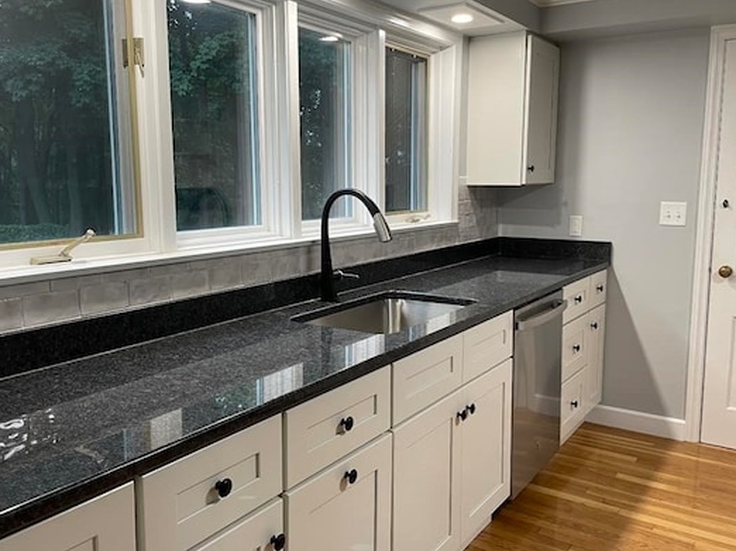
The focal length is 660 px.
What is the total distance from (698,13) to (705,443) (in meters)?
2.16

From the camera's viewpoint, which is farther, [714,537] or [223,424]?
[714,537]

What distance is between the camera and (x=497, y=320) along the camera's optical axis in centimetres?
246

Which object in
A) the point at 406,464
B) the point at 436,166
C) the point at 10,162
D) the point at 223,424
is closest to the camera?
the point at 223,424

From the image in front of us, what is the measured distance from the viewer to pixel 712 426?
354cm

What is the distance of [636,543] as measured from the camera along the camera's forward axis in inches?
102

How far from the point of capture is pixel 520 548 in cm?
252

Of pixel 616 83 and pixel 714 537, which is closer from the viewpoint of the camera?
pixel 714 537

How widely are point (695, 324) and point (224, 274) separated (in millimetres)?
2588

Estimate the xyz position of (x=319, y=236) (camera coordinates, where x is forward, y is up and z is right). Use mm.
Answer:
(2625, 156, -193)

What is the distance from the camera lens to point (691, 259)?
3.51 metres

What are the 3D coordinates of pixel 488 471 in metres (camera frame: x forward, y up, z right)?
(2.51, -0.73, 0.45)

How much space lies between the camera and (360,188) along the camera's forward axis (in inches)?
115

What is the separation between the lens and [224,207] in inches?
91.0

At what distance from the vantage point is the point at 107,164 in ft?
6.21

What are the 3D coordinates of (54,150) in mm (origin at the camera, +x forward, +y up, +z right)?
(1744, 335, -837)

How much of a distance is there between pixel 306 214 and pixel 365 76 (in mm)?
688

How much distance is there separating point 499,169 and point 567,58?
31.6 inches

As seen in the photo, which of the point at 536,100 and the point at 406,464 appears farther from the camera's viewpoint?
the point at 536,100

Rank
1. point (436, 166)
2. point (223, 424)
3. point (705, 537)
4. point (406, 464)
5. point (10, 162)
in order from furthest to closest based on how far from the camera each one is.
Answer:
point (436, 166) > point (705, 537) > point (406, 464) > point (10, 162) > point (223, 424)

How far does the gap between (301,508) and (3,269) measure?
0.92 meters

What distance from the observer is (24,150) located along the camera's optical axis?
167cm

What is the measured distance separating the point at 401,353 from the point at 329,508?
46 cm
